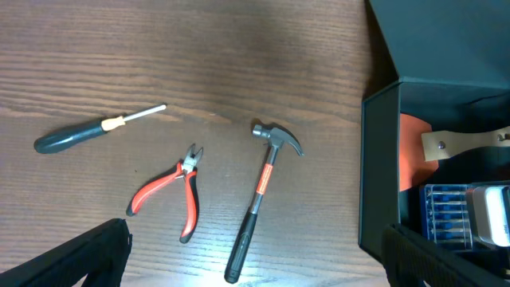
To put the screwdriver seen at (x=62, y=139) dead centre, is aiming the camera a bit more to the left the correct fix? Answer: yes
If a cloth is pulled across the picture starting from the left edge, which gets covered first: the screwdriver seen at (x=62, y=139) or the red-handled pliers seen at (x=185, y=168)? Answer: the screwdriver
With the camera's rightward direction counted as positive, is the sideways correction the gripper needs to line up with the red-handled pliers seen at (x=185, y=168) positive or negative? Answer: negative
